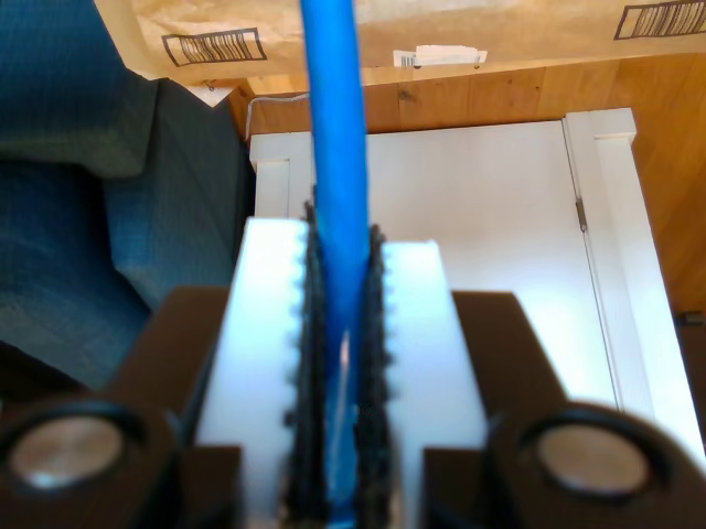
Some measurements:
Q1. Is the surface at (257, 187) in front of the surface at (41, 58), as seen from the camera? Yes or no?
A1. no

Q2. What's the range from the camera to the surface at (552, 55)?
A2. 55.7cm

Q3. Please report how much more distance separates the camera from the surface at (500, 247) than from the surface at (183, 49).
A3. 134.1cm

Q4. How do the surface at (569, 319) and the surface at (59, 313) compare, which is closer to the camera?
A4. the surface at (59, 313)

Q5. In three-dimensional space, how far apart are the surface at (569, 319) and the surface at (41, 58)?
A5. 133.6cm

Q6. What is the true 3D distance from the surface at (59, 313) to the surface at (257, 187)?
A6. 105.8cm

